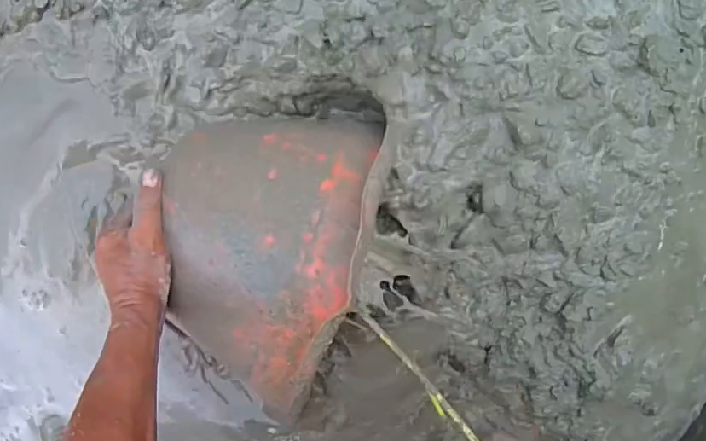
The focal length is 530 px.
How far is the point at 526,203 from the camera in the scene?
433 mm

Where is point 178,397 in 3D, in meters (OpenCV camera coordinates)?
(-0.212, 0.202, 0.577)

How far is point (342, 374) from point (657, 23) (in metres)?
0.448

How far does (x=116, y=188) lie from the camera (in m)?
0.534

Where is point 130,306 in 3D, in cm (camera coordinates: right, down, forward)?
(-17.3, 6.0, 37.9)

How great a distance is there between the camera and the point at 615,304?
0.458m

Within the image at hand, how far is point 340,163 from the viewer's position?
42.1 cm

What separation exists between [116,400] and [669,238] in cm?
49.8

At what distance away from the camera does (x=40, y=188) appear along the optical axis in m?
0.515

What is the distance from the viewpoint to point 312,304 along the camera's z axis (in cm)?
39.5

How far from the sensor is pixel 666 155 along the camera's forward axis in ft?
1.393

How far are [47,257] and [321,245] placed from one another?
360 mm

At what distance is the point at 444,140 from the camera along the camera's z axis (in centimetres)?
41.2

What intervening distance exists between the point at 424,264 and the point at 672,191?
25.1cm

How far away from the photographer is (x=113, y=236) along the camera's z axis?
402 millimetres

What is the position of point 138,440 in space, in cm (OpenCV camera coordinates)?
(-14.9, 14.1, 31.2)
